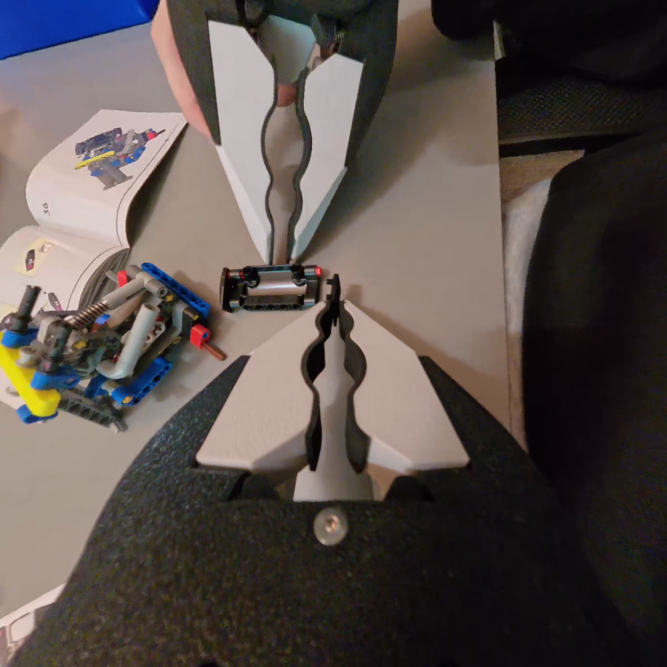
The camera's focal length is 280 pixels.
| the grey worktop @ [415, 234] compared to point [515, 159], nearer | grey worktop @ [415, 234] |
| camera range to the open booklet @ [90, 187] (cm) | 21.6 |
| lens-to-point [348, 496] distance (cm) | 14.2 |
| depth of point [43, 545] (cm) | 16.9 |
